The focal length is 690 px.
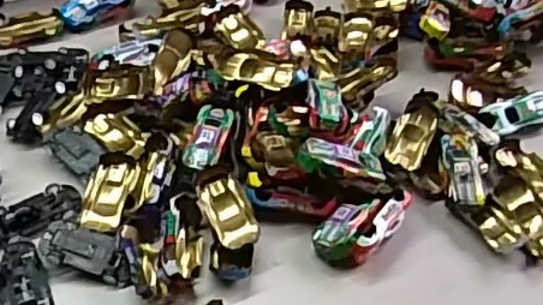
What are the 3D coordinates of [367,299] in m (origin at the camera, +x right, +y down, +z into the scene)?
(0.061, 0.094, 0.449)

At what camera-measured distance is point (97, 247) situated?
17.90 inches

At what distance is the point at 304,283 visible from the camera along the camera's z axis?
45.3cm

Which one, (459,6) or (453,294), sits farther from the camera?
(459,6)

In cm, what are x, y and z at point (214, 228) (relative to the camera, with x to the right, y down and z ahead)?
(-3.8, 5.1, 46.4)

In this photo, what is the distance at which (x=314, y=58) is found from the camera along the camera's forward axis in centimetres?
60.3

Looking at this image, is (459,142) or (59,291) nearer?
(59,291)

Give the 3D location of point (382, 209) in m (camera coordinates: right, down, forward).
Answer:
(0.074, 0.038, 0.465)

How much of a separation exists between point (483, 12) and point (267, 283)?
33.3cm

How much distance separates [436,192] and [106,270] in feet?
0.792

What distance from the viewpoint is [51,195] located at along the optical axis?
48.7cm

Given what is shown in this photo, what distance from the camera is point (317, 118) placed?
1.645 feet

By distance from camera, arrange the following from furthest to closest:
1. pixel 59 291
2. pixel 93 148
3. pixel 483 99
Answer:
1. pixel 483 99
2. pixel 93 148
3. pixel 59 291

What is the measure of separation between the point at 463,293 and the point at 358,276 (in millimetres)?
69

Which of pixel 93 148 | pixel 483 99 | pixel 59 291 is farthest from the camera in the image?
pixel 483 99

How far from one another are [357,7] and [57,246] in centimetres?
33.6

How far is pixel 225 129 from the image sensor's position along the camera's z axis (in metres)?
0.508

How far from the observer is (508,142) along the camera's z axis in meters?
0.535

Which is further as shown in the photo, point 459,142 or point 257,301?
point 459,142

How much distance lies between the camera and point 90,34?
62.6 centimetres

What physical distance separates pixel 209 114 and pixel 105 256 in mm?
131

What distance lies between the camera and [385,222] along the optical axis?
1.499 feet

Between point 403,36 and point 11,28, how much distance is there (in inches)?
14.07
